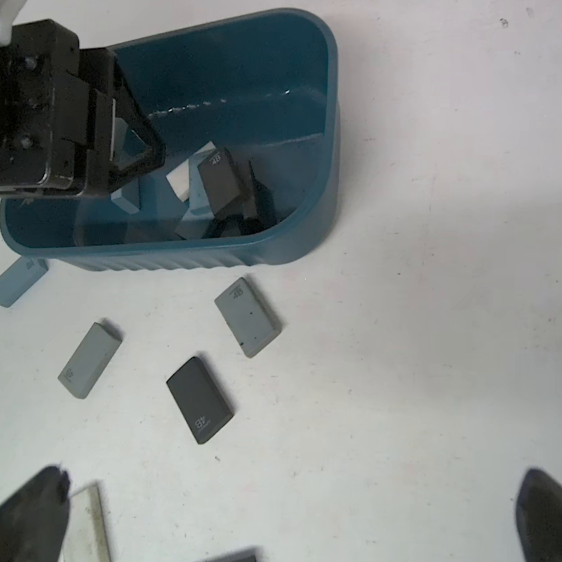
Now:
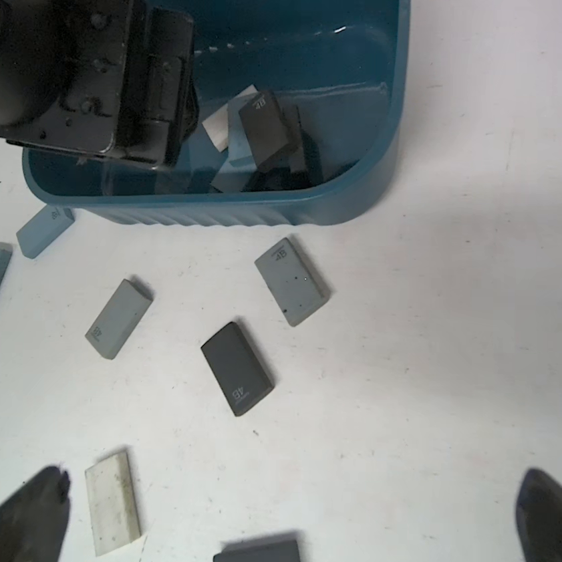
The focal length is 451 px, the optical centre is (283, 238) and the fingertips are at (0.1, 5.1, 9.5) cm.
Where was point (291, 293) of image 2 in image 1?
[246, 327]
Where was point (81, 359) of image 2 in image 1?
[53, 401]
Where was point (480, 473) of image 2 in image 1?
[413, 479]
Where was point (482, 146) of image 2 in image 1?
[409, 190]
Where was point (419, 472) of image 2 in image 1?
[362, 483]
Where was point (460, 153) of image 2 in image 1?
[390, 197]
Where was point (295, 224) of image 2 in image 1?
[250, 265]
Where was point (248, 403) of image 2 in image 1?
[210, 431]
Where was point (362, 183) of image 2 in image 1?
[305, 224]
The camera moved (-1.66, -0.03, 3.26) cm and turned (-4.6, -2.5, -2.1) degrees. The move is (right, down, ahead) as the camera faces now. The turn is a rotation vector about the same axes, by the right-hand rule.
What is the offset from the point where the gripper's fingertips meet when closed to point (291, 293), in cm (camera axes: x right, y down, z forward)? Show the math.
In image 1: (246, 327)
Lens distortion: small
Corrected for the turn = (246, 327) rotated by (4.6, 2.5, 2.1) degrees = (264, 289)
Shift in x = 264 − 291 = -27 px
Pixels from centre = 264 − 283 = -19 px
Depth = (focal length × move right − pixels from centre × move ahead) ÷ shift = (451 × (-1.66) − (-19) × 3.26) ÷ (-27) = (-748.66 − (-61.94)) ÷ (-27) = -686.72 ÷ (-27) = 25.4 cm
Right of the camera ≈ 0.4 cm
Down from the camera ≈ 2.9 cm
From the fingertips = (right, down, depth) − fingertips = (0.4, 2.9, 25.4) − (0.1, 5.1, 9.5) = (0.3, -2.2, 15.9) cm
Would the fingertips close on that exact spot? no
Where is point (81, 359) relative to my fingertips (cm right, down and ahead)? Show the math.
In image 1: (53, 401)
Lens distortion: small
Corrected for the turn = (53, 401) rotated by (4.6, 2.5, 2.1) degrees = (78, 351)
Shift in y = 351 − 359 = -8 px, too small to triangulate
Depth by eye ≈ 30.9 cm
Right of the camera ≈ -13.9 cm
Down from the camera ≈ 7.8 cm
From the fingertips = (right, down, depth) − fingertips = (-13.9, 7.8, 30.9) − (0.1, 5.1, 9.5) = (-14.0, 2.7, 21.4) cm
Would the fingertips close on that exact spot? no
